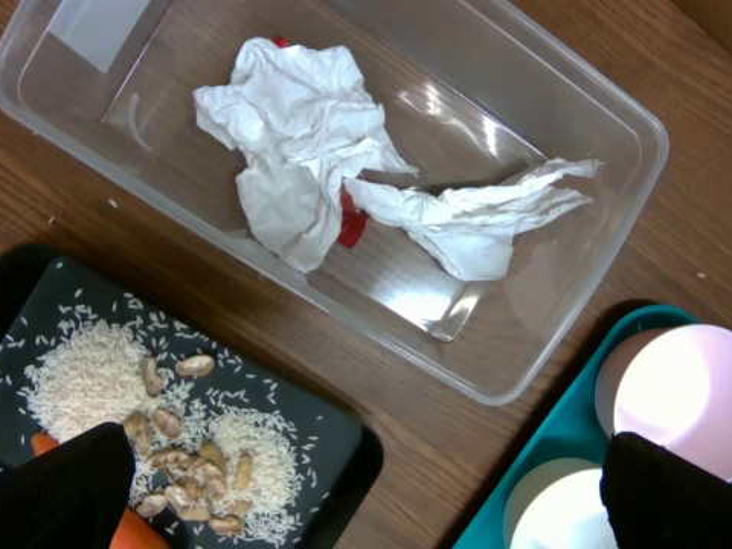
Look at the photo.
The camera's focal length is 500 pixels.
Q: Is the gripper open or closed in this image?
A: The gripper is open.
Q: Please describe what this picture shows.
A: The picture shows a transparent container holding crumpled white napkins and some red items on a brown surface, alongside a black tray with rice-like grains and beans and a teal tray with a pink cup and a white cup.
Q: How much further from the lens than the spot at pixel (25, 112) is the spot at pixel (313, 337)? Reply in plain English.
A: The spot at pixel (313, 337) is farther by 4.7 in.
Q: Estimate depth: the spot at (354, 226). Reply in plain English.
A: It's about 12.6 in away.
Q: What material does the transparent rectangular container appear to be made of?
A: Clear plastic
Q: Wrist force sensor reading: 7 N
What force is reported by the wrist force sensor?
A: The wrist force sensor reports a force of 7 N.
